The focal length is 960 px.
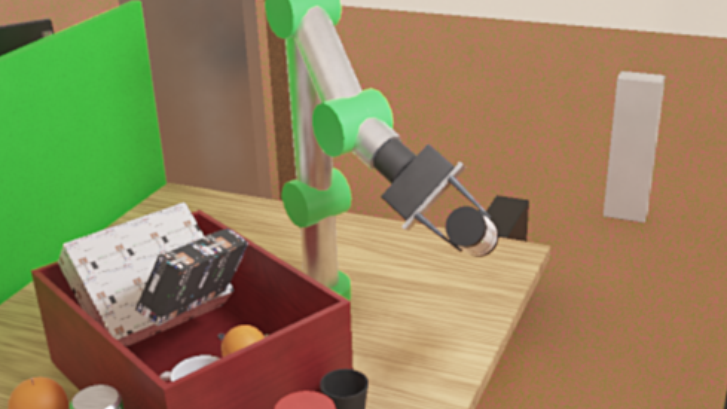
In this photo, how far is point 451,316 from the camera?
63.55 inches

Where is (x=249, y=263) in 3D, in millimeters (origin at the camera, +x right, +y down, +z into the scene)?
(-184, 95, 1529)

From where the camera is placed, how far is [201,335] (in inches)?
62.14

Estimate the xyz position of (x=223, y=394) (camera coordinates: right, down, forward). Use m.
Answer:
(-0.184, 0.249, 1.244)

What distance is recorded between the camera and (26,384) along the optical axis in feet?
4.434

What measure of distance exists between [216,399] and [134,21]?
0.990m

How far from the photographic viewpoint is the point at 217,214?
1.981 meters

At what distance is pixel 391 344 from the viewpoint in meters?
1.544

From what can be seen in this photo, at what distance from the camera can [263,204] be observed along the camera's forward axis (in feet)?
6.622

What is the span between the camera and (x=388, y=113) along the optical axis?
1363 mm

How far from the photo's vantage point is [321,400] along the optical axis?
124.0cm

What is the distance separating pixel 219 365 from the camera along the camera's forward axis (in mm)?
1222

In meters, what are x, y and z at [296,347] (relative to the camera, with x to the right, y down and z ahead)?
(-0.092, 0.196, 1.305)
